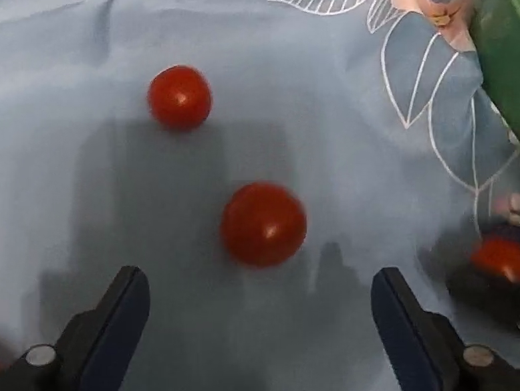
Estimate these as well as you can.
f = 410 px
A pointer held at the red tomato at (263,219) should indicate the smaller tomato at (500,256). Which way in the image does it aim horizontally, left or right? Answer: Right
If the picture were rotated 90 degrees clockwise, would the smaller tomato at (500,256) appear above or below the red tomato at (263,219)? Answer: Below
